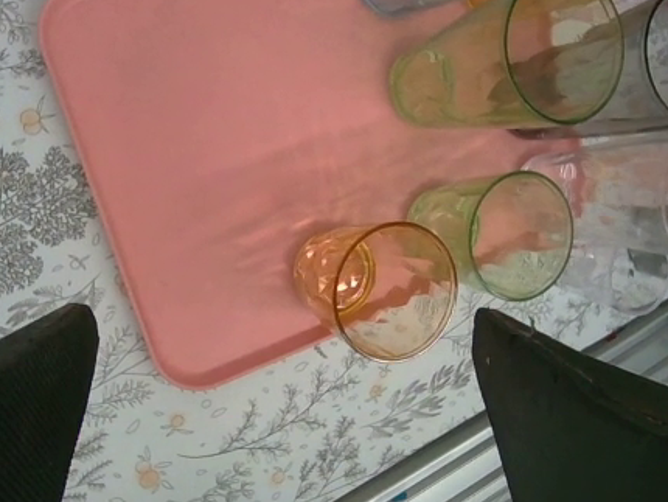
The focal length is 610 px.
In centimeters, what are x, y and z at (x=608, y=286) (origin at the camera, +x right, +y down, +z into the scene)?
(22.4, 2.9, 52.2)

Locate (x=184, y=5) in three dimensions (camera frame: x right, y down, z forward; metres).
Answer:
(-0.096, -0.158, 0.381)

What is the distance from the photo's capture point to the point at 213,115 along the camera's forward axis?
1.298ft

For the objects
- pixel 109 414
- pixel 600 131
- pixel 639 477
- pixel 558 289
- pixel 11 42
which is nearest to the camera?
pixel 639 477

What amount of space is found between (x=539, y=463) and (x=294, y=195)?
32.7 cm

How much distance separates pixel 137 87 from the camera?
0.37 meters

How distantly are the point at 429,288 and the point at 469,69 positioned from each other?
13.7 centimetres

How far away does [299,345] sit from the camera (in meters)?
0.44

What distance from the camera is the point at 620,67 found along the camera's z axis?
0.35 m

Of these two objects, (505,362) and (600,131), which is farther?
(600,131)

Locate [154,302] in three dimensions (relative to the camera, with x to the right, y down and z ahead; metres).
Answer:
(-0.117, 0.033, 0.390)

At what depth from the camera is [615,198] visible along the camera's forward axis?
0.42 m

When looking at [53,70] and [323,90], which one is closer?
[53,70]

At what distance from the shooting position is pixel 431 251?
38.1 centimetres

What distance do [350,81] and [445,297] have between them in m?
0.17

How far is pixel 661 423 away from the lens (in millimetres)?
81

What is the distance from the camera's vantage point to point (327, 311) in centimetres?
35.8

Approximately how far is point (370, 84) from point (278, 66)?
0.07m

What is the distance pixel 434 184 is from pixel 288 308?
5.84 inches

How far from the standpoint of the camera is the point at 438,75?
383 mm

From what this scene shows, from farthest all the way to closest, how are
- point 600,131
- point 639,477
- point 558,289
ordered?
1. point 558,289
2. point 600,131
3. point 639,477

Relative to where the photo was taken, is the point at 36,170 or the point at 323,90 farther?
the point at 323,90

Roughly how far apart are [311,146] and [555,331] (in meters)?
0.28
